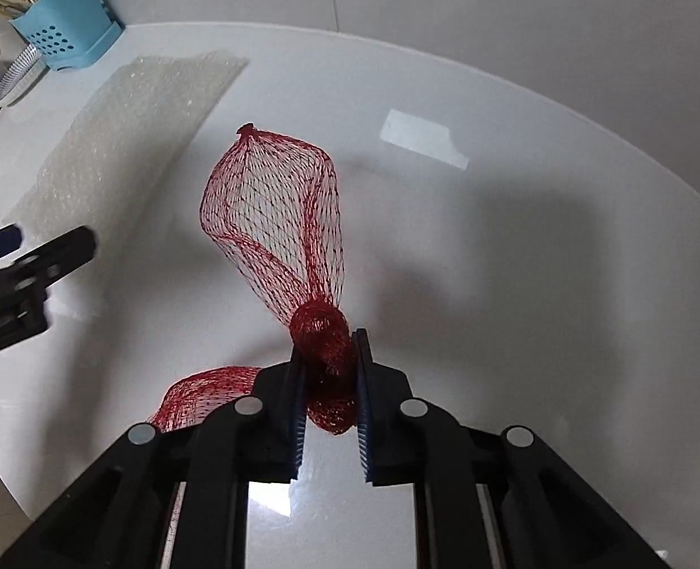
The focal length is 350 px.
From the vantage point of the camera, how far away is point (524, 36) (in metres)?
0.169

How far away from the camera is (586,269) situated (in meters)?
0.181

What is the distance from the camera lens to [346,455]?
0.560 ft

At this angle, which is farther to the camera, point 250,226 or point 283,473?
point 250,226

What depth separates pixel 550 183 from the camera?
7.67 inches

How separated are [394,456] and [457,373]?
0.395 ft

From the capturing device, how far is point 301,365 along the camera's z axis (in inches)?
3.93

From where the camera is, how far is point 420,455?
2.60 inches

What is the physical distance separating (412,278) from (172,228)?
15.9cm

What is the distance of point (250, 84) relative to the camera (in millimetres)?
233

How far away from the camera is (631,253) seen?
180mm

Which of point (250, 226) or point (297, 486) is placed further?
point (297, 486)

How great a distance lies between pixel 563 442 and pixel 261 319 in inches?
7.60

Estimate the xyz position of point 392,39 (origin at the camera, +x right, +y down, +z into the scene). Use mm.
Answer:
(36, -194, 226)

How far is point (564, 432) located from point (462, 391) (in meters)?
0.073

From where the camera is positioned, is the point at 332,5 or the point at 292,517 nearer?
the point at 292,517

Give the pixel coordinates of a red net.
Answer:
(275, 205)

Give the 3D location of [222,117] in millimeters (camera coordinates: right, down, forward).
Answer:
(-96, -126, 228)
